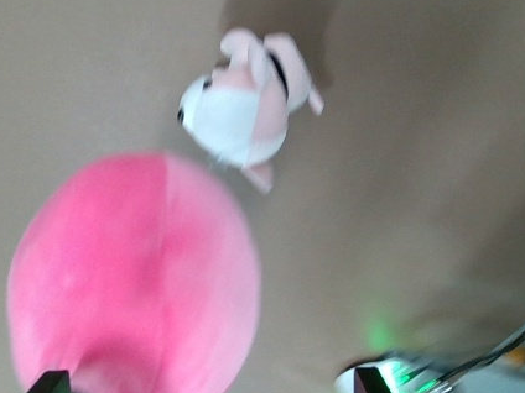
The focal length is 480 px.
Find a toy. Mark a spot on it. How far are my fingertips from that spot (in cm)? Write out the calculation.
Where the fingertips would meet: at (212, 375), depth: about 16.4 cm
Toy: at (136, 286), depth: about 23.7 cm
Forward = object depth - fingertip depth = 23.7 - 16.4 = 7.3 cm
Right of the fingertips: about -4.2 cm
Down from the fingertips: about -1.8 cm
Distance = sqrt(forward^2 + right^2 + down^2) = sqrt(7.3^2 + (-4.2)^2 + (-1.8)^2) = 8.6 cm
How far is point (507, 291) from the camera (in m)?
0.853
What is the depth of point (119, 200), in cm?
25.7
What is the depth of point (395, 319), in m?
0.918
